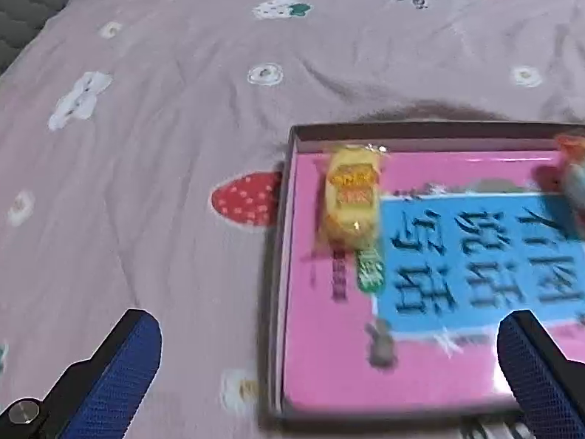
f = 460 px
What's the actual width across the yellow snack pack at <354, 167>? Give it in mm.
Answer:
I'd estimate 39 mm.
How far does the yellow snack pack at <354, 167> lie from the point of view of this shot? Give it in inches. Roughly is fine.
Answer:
13 in.
